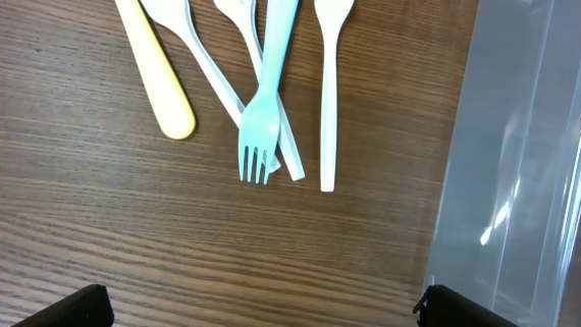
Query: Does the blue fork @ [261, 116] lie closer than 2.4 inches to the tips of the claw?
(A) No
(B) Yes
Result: A
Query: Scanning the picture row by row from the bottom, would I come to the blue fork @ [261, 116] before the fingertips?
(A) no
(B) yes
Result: A
